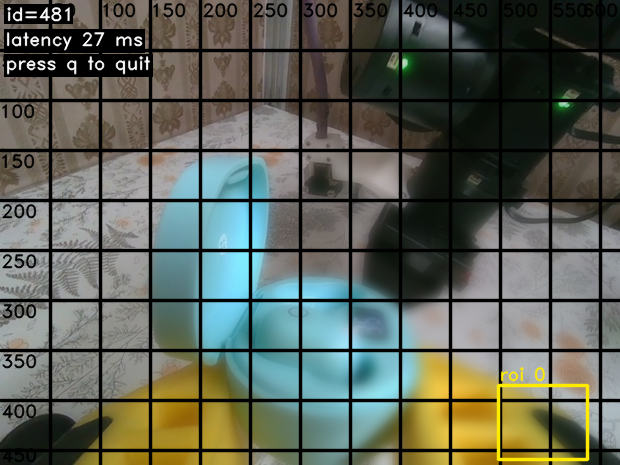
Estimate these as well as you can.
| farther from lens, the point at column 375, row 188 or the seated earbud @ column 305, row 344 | point at column 375, row 188 |
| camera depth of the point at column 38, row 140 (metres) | 0.52 |
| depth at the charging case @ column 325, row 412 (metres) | 0.06 |
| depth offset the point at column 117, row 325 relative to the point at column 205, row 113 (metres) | -0.41 |
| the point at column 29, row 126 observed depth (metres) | 0.50 |
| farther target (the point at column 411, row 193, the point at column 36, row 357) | point at column 36, row 357 |
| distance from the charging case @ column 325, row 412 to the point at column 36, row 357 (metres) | 0.35 |
